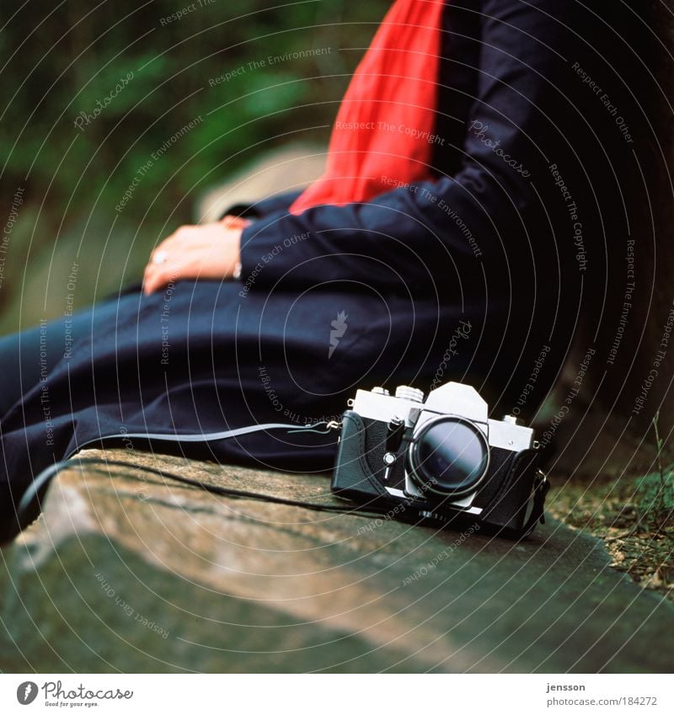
Operator: To pick up the lens barrel, how wide is it across (cm)? Leave out the unit.
Robot: 5.6
Operator: Length of the vintage slr camera (longest side) (cm)? Leave out the unit.
Robot: 14.3
Operator: How long do you think the black leather camera covering is (cm)? Leave out the unit.
Robot: 14.4
